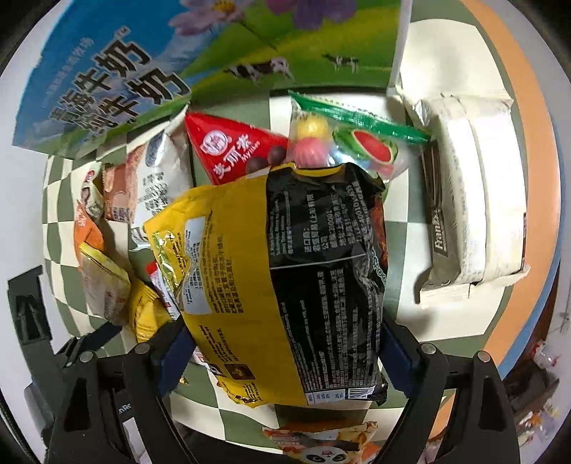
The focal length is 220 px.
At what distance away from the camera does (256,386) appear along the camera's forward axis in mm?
89

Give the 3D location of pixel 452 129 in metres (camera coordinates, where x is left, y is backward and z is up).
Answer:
(-0.077, -0.068, 0.051)

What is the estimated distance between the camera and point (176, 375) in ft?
0.228

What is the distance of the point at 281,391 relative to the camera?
8.8 cm

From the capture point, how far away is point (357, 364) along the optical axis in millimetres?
77

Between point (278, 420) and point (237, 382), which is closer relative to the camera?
point (237, 382)

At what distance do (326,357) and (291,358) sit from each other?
13 mm

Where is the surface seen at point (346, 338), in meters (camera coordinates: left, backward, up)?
(-0.023, -0.071, -0.034)

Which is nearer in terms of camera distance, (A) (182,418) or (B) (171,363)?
(B) (171,363)

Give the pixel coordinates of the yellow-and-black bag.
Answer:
(285, 271)

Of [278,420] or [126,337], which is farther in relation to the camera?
[126,337]

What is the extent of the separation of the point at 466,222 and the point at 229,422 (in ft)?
0.899

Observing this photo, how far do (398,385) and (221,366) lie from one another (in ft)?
0.251

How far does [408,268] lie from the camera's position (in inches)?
4.79

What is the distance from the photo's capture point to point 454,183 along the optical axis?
0.074 metres

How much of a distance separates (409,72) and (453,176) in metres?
0.072

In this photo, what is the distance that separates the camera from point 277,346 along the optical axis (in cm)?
7.6

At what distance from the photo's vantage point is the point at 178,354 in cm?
7.5
